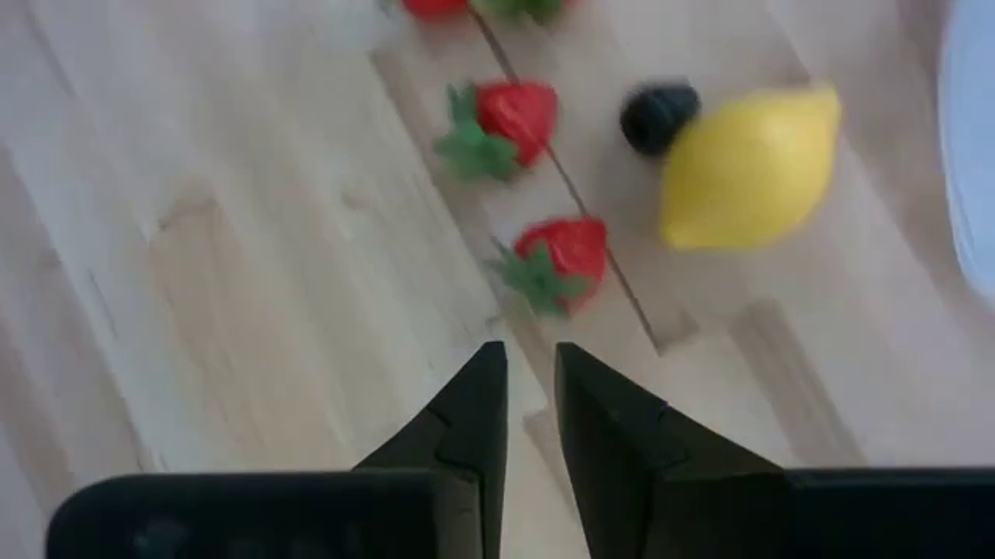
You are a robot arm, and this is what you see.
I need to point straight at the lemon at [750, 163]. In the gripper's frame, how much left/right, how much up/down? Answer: Right 6.0 centimetres, up 3.7 centimetres
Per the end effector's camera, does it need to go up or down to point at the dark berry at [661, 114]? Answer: Up
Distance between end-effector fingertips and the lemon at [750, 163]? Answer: 8.5 centimetres
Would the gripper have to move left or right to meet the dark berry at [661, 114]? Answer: Right
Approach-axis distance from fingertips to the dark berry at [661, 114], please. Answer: 7.2 centimetres
